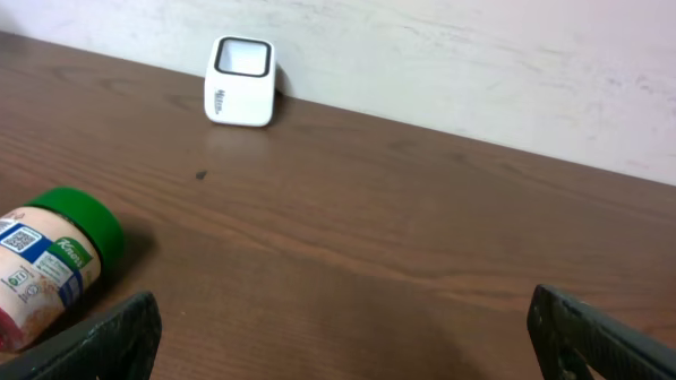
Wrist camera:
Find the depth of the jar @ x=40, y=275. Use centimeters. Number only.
20.1
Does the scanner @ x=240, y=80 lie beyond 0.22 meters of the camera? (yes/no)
yes
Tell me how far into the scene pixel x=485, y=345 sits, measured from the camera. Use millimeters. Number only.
272
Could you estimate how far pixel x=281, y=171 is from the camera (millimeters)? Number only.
421
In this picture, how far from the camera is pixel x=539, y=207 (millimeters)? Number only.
443
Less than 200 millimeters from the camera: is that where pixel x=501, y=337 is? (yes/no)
no
